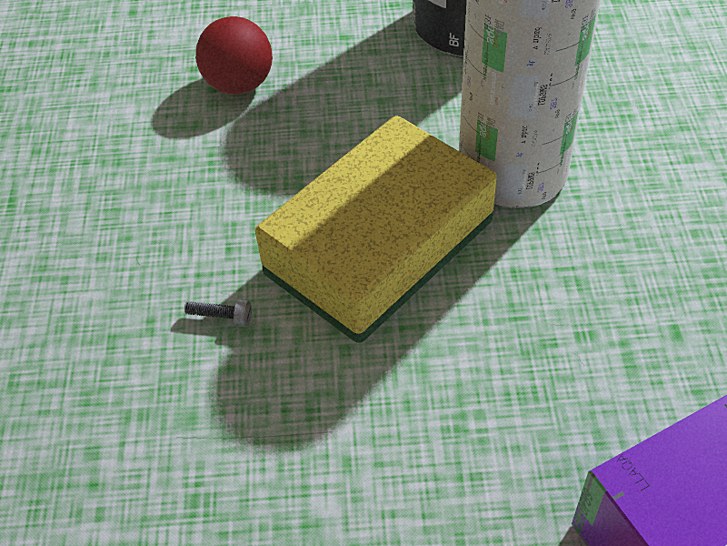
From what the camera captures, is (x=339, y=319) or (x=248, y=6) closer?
(x=339, y=319)

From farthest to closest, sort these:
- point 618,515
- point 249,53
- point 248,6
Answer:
point 248,6 → point 249,53 → point 618,515

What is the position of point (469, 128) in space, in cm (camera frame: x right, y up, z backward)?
(4.7, 6.4, -42.5)

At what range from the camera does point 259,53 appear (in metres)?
0.48

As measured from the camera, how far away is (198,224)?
453mm

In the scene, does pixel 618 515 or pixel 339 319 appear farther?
pixel 339 319

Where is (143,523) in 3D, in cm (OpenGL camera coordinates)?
(-8.3, -9.5, -36.1)

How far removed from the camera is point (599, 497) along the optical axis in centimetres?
31.9

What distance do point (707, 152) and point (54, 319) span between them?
32.0 cm

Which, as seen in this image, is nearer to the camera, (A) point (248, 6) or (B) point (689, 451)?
(B) point (689, 451)

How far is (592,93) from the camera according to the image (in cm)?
49.8

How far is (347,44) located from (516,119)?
161 mm

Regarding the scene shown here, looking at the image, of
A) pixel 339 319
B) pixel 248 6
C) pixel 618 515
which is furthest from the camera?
pixel 248 6

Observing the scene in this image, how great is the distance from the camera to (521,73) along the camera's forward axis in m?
0.38

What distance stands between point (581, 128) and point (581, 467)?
18.9 cm

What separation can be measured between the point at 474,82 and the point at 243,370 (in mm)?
156

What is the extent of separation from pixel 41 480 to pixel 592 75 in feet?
1.11

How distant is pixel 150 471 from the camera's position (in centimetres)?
37.4

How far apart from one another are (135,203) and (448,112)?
16.5 cm

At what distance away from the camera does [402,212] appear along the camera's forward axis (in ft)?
1.34

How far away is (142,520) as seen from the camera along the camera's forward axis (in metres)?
0.36

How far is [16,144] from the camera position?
1.613 feet

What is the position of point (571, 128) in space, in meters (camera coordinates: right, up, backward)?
(0.091, 0.063, -0.419)
